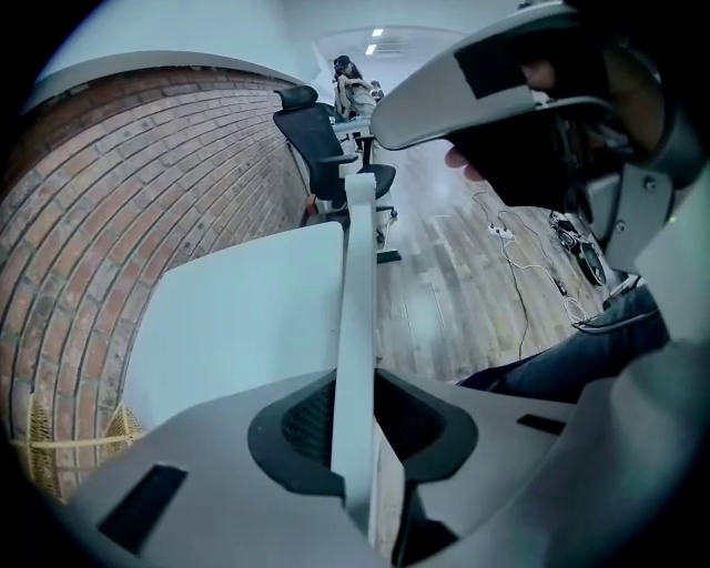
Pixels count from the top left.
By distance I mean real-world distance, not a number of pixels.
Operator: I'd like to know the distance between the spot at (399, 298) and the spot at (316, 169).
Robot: 101.6 cm
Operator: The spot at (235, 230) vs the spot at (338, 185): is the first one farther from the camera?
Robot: no
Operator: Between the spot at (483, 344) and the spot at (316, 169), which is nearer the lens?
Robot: the spot at (483, 344)
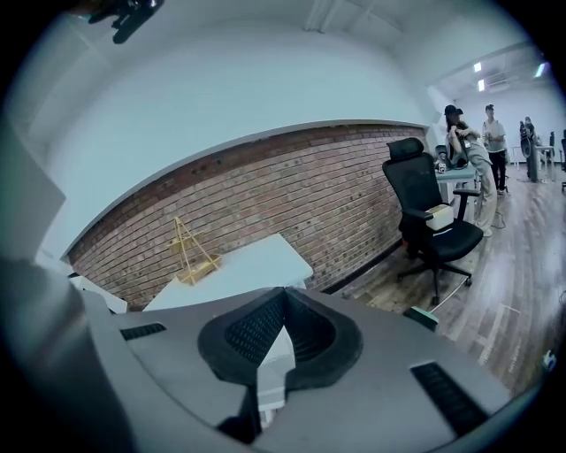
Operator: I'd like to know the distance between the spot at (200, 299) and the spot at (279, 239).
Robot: 52.9 cm
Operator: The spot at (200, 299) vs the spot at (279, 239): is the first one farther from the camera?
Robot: no
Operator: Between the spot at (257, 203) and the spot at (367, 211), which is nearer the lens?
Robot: the spot at (257, 203)
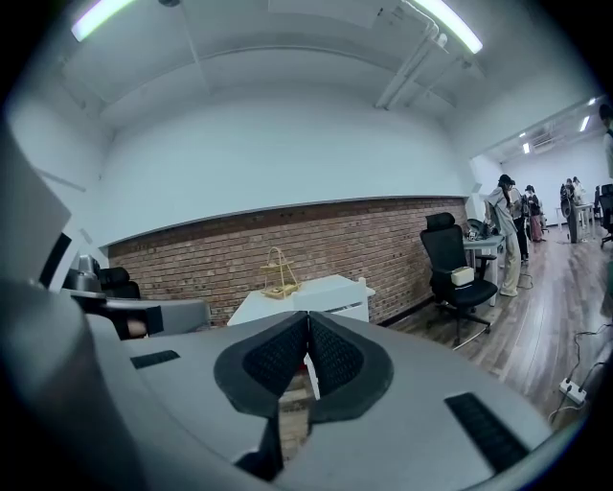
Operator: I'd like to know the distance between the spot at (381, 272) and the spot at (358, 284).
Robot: 93.4 cm
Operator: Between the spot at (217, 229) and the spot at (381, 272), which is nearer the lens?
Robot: the spot at (217, 229)
